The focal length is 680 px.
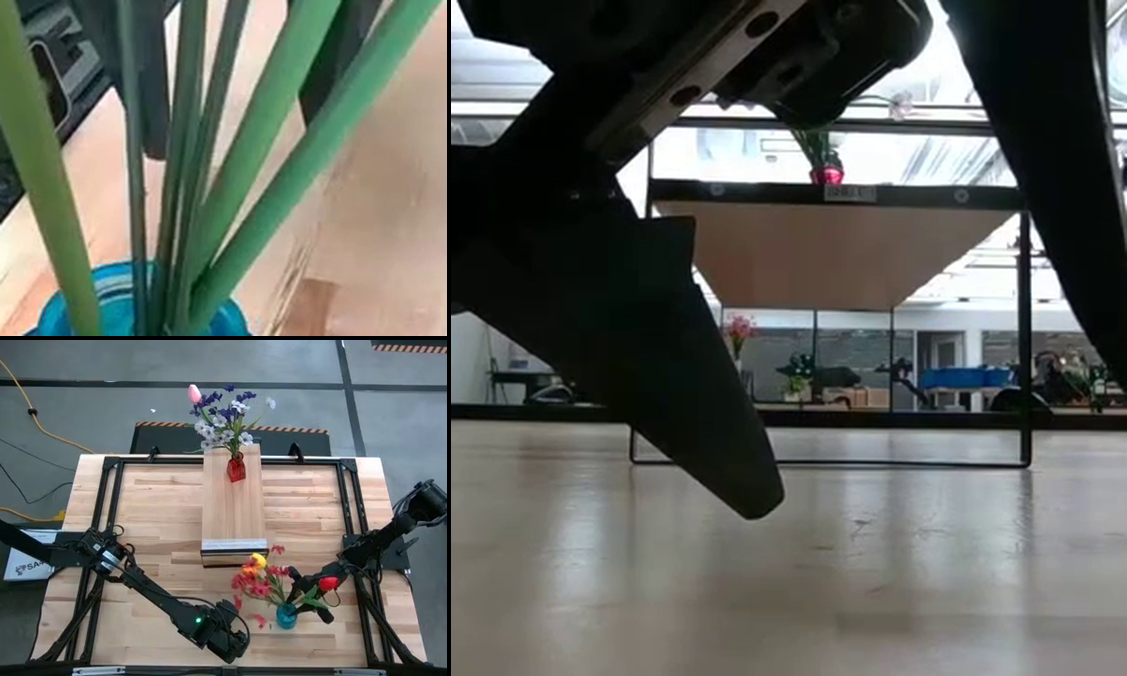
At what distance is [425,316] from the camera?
0.232 metres

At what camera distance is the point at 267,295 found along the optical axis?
0.814 feet

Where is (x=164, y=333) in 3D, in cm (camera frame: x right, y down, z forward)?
(-0.8, 2.3, 9.3)

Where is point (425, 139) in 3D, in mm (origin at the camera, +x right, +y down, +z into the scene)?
(80, -10, 305)

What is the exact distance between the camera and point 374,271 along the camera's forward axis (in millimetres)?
251

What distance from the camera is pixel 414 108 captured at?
32.4 cm

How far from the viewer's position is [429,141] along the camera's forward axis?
0.996ft

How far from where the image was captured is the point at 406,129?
1.026 feet

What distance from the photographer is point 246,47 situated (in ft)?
1.291

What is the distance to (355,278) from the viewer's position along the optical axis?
24.9 centimetres

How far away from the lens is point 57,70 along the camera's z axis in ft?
1.124
